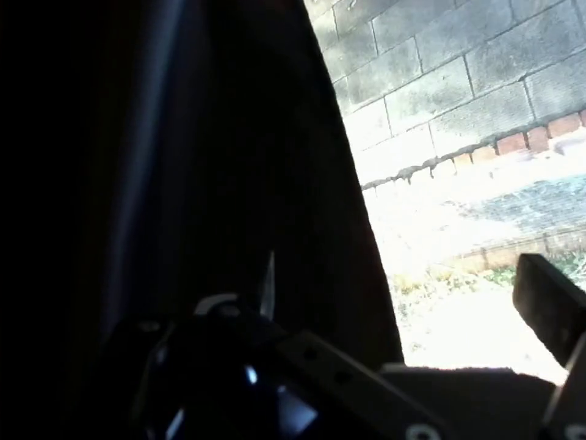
The range from the camera to the point at [529, 301] is 14.7cm.
Of the point at [251, 374] and the point at [574, 297], the one with the larger depth is the point at [574, 297].
The distance between the lens and the point at [309, 393] is 8.2cm.
The distance from the point at [577, 391] to the point at [251, 374] is 6.4cm.
A string stretched from the point at [529, 301] to the point at [574, 297] would measure 2.3cm.
The point at [515, 399] and the point at [151, 352] sit about 7.6cm from each other.
